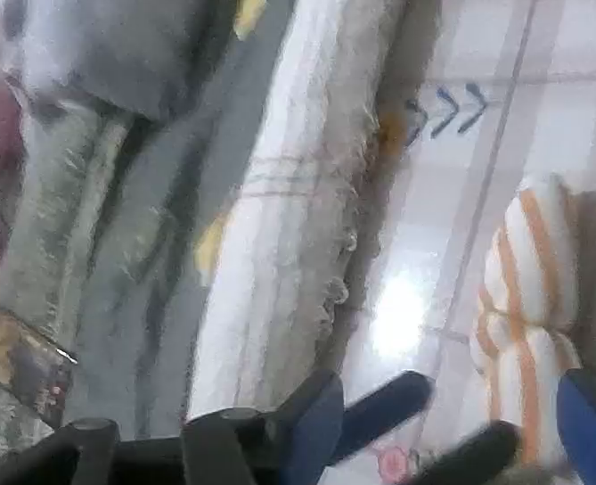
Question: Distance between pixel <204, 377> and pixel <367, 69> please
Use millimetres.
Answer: About 208 mm, straight-line.

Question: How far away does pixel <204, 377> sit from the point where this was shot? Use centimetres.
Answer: Depth: 39.4 cm.

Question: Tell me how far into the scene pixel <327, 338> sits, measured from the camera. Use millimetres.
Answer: The depth is 387 mm.

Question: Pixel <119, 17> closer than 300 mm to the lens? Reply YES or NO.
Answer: NO

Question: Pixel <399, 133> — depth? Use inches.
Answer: It's roughly 15.9 in from the lens.

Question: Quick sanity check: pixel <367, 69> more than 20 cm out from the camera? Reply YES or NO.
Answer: YES

